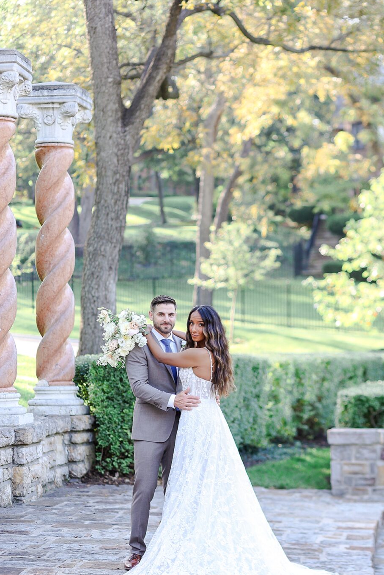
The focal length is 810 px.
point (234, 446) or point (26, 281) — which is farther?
point (26, 281)

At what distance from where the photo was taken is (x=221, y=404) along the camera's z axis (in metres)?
10.2

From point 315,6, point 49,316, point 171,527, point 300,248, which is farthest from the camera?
point 300,248

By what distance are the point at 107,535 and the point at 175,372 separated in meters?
1.60

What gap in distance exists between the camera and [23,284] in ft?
28.7

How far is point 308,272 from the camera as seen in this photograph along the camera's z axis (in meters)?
33.4

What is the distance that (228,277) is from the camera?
21.7m

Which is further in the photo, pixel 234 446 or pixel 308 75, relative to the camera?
pixel 308 75

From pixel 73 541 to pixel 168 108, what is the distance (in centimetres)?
1173

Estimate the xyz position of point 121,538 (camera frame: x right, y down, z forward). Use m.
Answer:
(-0.54, 1.92, 6.15)

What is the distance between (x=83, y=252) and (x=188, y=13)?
136 inches

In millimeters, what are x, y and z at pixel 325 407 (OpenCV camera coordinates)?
(2165, 1943, 13065)

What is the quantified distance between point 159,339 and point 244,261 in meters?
16.0

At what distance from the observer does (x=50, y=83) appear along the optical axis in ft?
27.2

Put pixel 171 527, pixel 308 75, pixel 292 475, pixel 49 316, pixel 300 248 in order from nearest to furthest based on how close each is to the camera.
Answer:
pixel 171 527, pixel 49 316, pixel 292 475, pixel 308 75, pixel 300 248

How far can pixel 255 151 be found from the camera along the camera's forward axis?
90.2ft

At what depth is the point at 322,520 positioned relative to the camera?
7.96 m

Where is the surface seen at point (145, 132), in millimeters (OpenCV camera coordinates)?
(-865, -2864, 14947)

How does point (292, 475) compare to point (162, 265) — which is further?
point (162, 265)

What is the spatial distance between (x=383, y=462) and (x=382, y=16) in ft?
24.5

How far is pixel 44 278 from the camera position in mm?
8303

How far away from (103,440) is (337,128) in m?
25.0

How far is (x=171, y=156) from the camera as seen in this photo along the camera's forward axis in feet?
72.5
